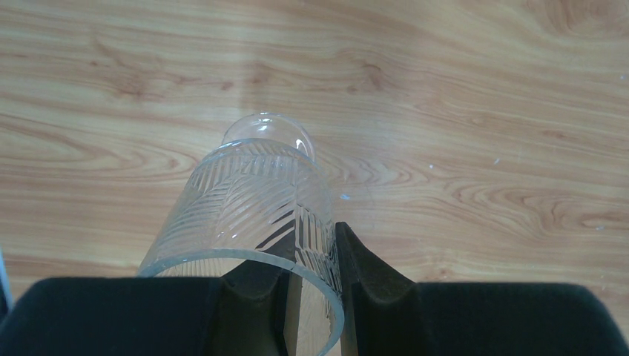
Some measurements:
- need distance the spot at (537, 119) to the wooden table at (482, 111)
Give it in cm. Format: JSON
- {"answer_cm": 5.6}
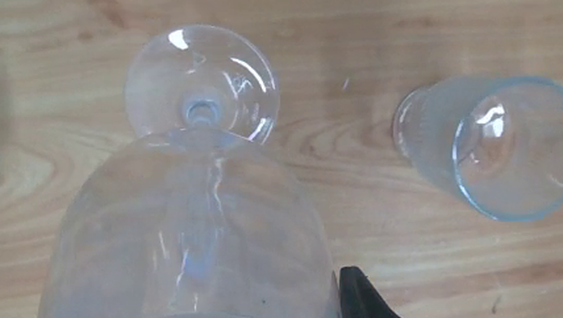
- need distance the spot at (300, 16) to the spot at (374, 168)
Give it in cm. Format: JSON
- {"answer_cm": 10.5}
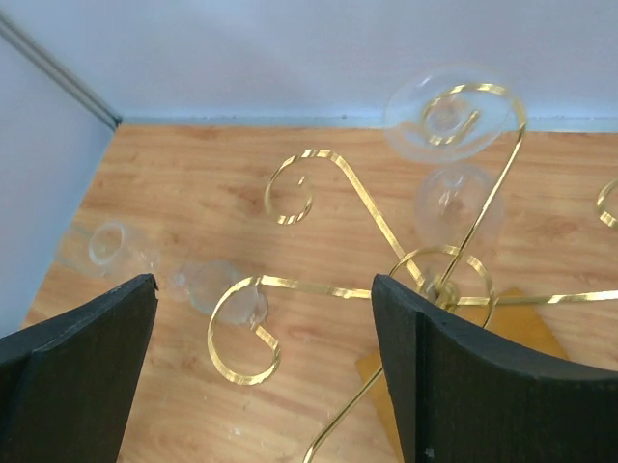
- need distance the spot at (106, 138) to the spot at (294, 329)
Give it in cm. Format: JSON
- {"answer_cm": 68.2}
